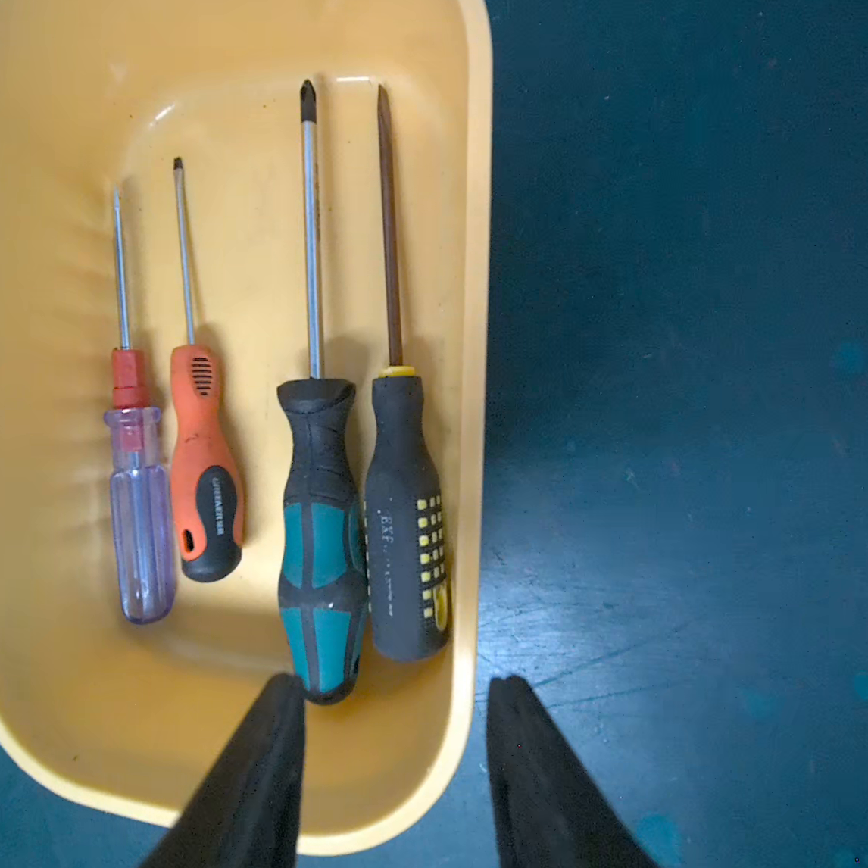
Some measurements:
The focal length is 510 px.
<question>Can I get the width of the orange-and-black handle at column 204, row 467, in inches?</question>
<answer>0.9 inches.</answer>
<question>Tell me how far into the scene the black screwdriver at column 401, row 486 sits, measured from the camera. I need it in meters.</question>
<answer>0.179 meters.</answer>
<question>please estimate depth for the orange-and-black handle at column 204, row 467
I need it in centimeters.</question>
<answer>19.6 centimeters.</answer>
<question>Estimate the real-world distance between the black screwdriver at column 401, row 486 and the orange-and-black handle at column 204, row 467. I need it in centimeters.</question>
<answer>7.7 centimeters.</answer>
